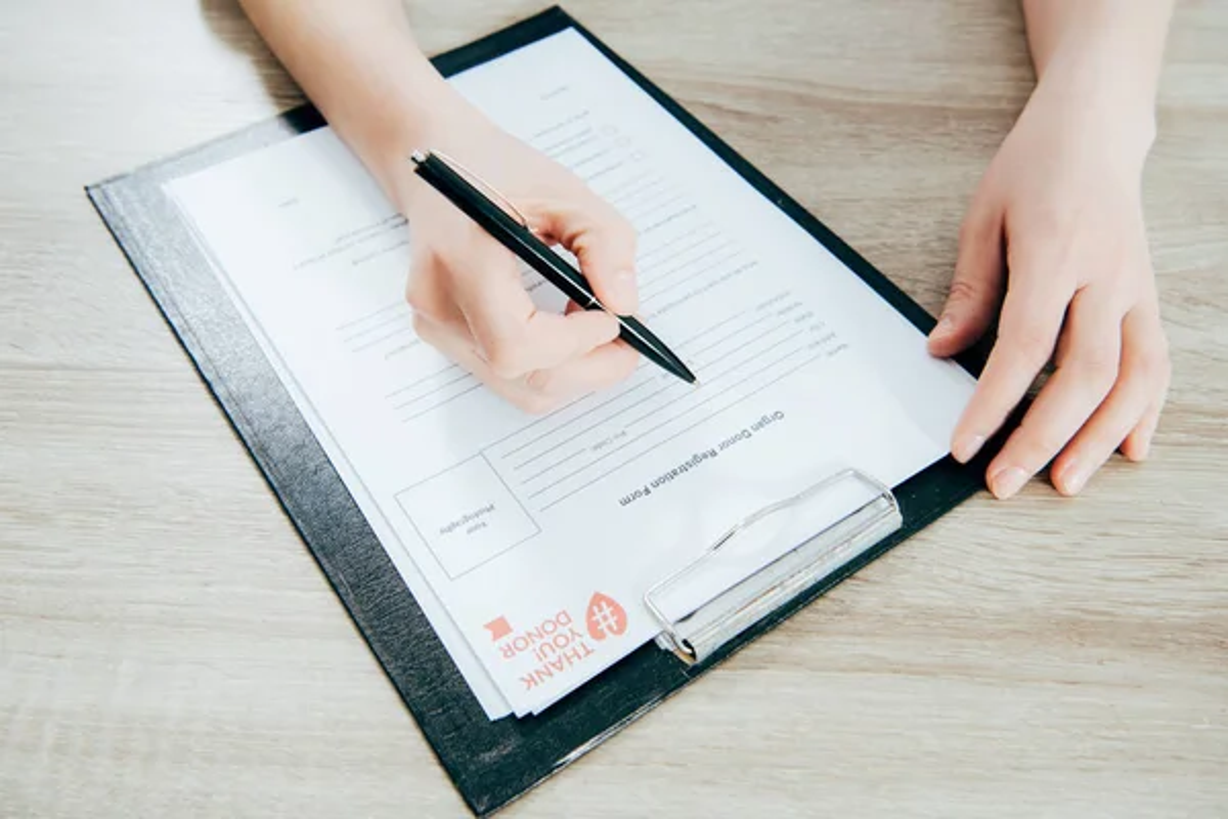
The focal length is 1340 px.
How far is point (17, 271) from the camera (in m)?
0.519
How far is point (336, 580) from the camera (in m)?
0.445
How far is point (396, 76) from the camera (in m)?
0.536
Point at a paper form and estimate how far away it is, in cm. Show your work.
Pixel: (592, 461)
Endpoints: (217, 271), (942, 455)
Span in the image = √((942 - 217)² + (455 - 271)²) = 748 px
Real span ≈ 27.1 cm
Depth = focal length × real span / span in the image = 1340 × 27.1 / 748 = 48.5 cm
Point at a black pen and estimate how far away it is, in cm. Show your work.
Pixel: (539, 254)
Endpoints: (414, 152), (694, 381)
Span in the image = √((694 - 414)² + (381 - 152)²) = 362 px
Real span ≈ 12.4 cm
Depth = focal length × real span / span in the image = 1340 × 12.4 / 362 = 45.9 cm
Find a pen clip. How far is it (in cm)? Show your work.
Pixel: (475, 183)
Endpoints: (414, 152), (531, 226)
Span in the image = √((531 - 414)² + (226 - 152)²) = 138 px
Real span ≈ 5.0 cm
Depth = focal length × real span / span in the image = 1340 × 5.0 / 138 = 48.6 cm
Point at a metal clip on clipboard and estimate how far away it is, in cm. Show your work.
Pixel: (776, 572)
Endpoints: (658, 641), (891, 492)
Span in the image = √((891 - 658)² + (641 - 492)²) = 277 px
Real span ≈ 9.1 cm
Depth = focal length × real span / span in the image = 1340 × 9.1 / 277 = 44.0 cm
